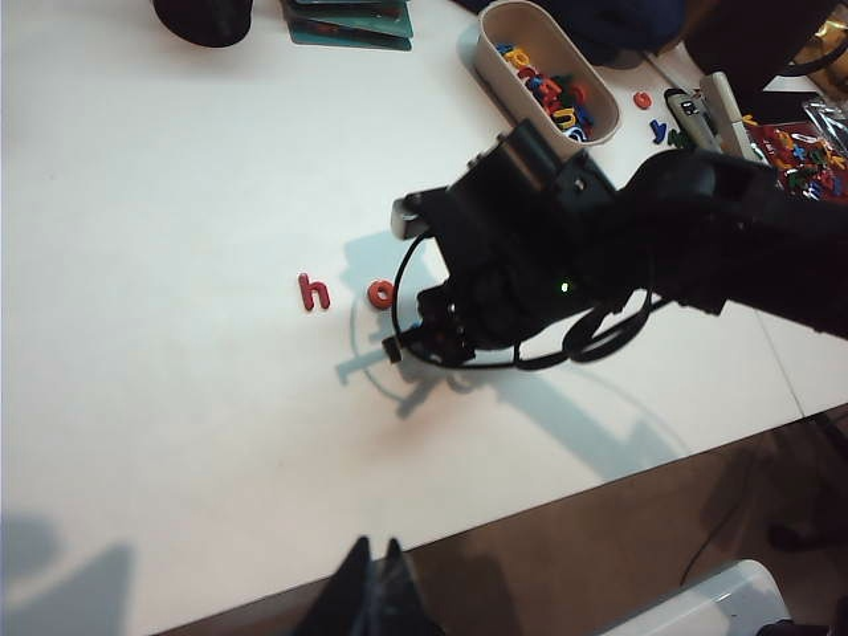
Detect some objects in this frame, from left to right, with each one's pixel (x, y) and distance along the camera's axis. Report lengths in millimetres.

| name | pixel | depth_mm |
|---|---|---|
| red letter h | [308, 288] | 488 |
| red letter o | [380, 293] | 518 |
| beige plastic container | [525, 24] | 681 |
| black cylindrical cup | [751, 41] | 794 |

